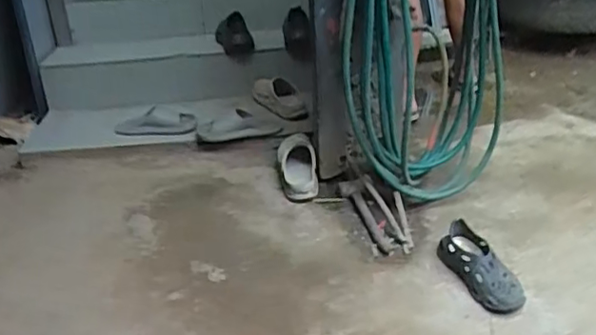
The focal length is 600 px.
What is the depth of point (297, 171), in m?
1.716
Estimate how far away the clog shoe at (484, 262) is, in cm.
145.6
